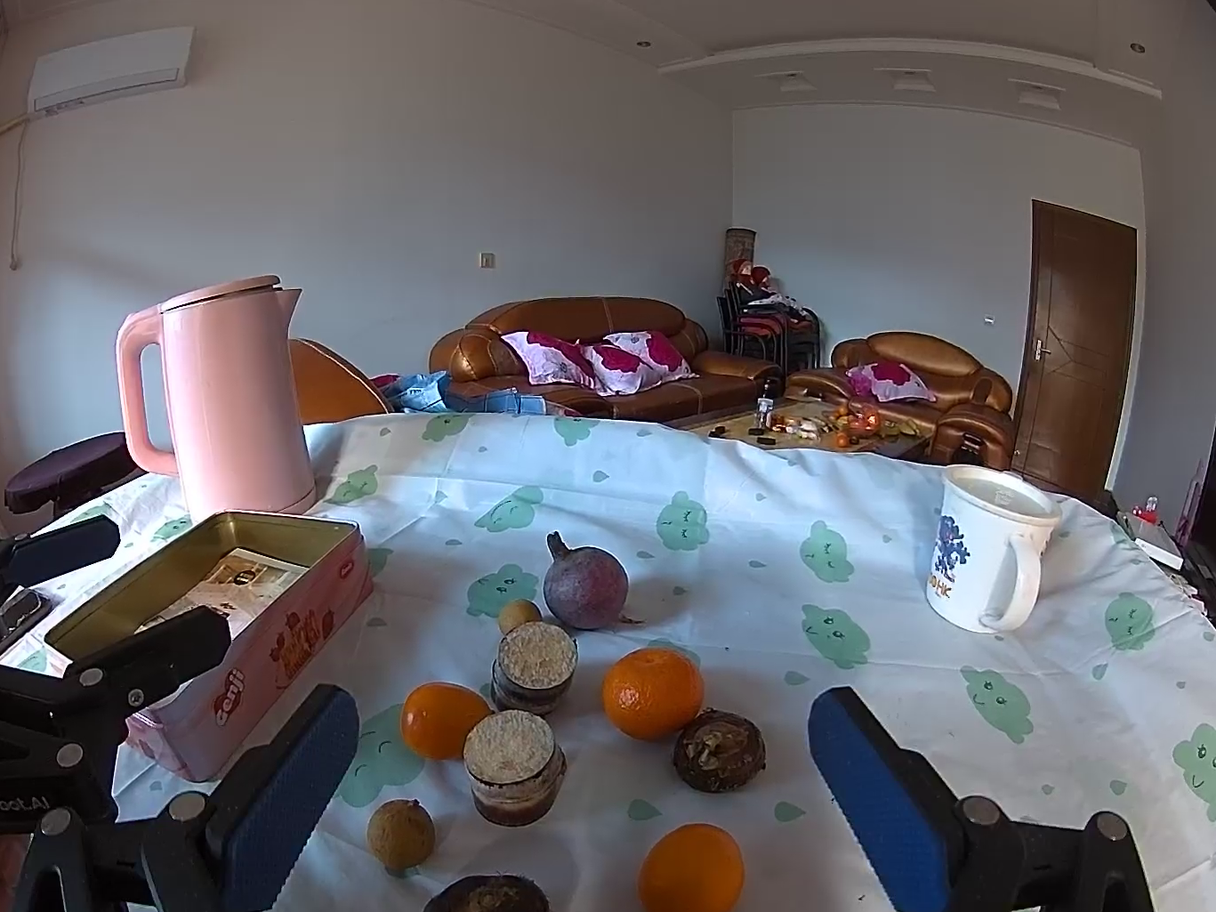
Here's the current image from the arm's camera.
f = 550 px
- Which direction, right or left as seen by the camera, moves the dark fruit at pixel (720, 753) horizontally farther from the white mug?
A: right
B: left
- B
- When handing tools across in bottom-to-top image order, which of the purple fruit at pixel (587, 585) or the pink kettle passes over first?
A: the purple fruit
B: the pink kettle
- A
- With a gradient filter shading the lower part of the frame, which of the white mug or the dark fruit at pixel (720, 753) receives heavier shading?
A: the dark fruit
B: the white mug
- A
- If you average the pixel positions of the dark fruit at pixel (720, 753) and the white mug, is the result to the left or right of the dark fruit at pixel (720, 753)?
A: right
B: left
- A
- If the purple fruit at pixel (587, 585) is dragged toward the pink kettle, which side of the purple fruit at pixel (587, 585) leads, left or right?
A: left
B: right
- A
